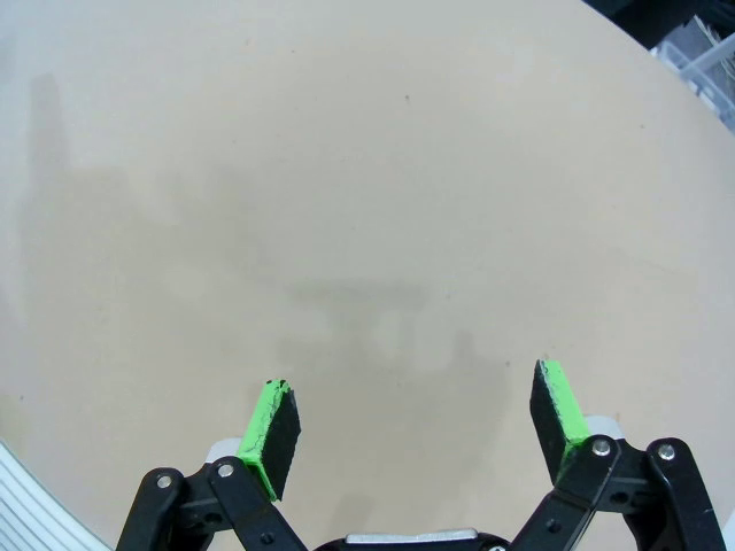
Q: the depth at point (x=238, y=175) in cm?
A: Around 25.9 cm.
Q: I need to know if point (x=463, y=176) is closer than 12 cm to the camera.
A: No.
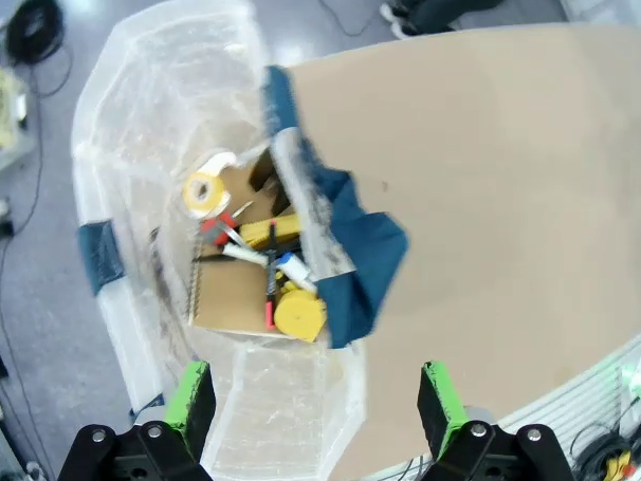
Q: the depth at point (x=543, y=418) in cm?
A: Around 68.5 cm.
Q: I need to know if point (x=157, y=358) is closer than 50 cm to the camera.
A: Yes.
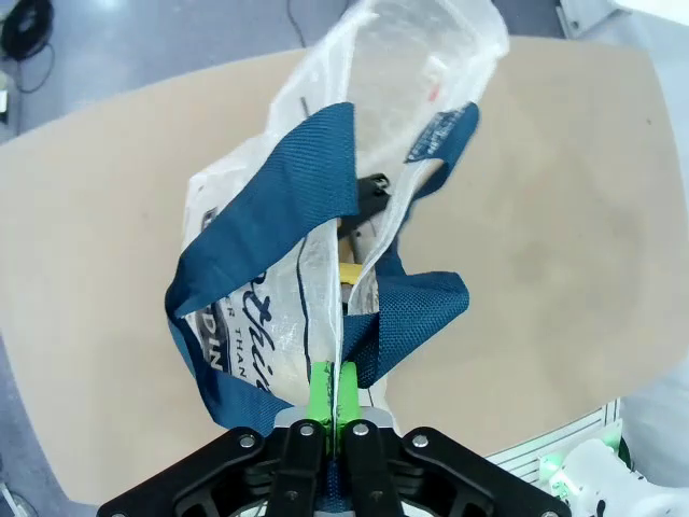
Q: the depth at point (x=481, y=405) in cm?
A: Around 49.9 cm.
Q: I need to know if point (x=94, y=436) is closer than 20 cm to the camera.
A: No.
